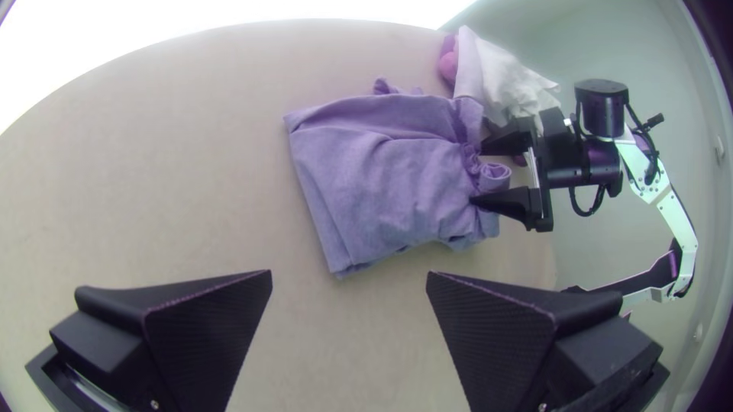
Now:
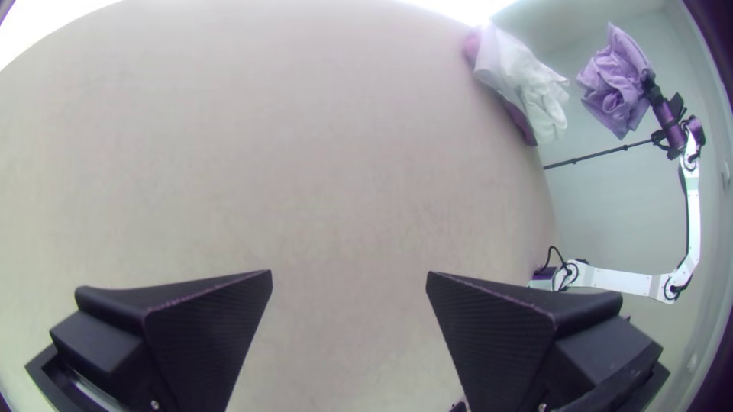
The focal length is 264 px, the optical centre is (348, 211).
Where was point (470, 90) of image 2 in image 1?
hidden
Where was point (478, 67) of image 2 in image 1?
[458, 93]
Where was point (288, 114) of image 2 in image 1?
[225, 250]
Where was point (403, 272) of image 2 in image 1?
[383, 374]
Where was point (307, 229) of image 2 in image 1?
[275, 370]
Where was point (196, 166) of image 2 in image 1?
hidden
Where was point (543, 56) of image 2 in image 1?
[523, 47]
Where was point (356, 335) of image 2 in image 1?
out of view
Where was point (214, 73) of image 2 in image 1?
[131, 214]
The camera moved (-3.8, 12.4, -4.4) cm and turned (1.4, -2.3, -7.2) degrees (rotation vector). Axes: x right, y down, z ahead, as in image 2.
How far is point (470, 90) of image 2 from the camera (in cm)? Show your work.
Match in image 1: hidden, so can't triangulate
Estimated depth ≈ 44.1 cm
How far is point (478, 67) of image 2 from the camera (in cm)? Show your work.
Match in image 1: (458, 93)
Lens distortion: too large to triangulate
Estimated depth ≈ 42.7 cm
